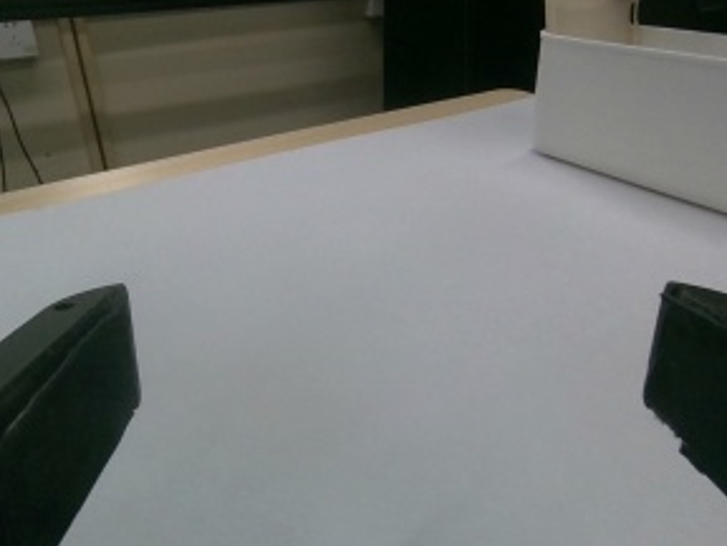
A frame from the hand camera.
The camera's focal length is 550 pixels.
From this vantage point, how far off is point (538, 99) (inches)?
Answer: About 17.3 in
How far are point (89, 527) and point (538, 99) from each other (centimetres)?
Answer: About 41.4 cm
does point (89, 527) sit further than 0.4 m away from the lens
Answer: No
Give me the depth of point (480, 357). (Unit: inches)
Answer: About 9.8 in
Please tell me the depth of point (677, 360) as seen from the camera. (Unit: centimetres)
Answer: About 9.0 cm
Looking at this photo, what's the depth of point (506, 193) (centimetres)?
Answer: About 39.8 cm
